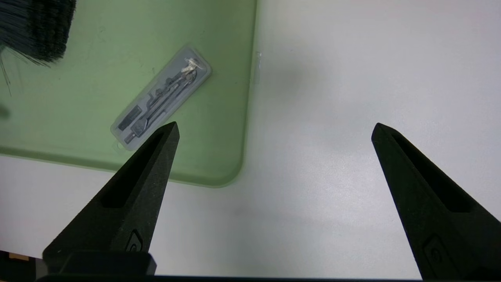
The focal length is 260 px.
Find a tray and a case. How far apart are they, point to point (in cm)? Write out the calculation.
Tray: pixel (219, 117), depth ≈ 26.2 cm
Case: pixel (160, 98), depth ≈ 25.6 cm
Offset in the image plane ≈ 6.2 cm
Depth offset = 26.2 - 25.6 = 0.6 cm
Total distance = √(offset in the image plane² + depth offset²) = √(6.2² + 0.6²) = 6.2 cm
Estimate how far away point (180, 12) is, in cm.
25.1
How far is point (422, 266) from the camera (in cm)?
8.0
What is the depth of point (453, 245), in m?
0.067
